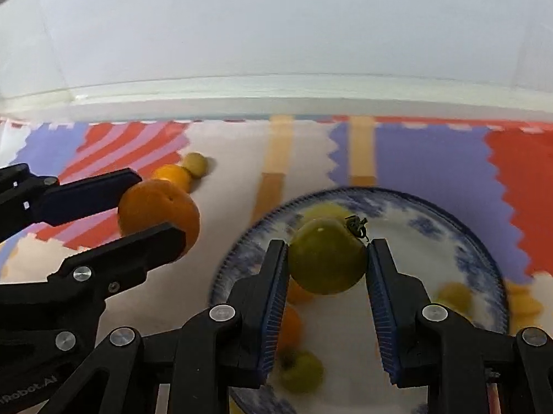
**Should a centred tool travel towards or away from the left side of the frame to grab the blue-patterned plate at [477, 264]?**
away from

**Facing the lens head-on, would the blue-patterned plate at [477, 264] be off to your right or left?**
left

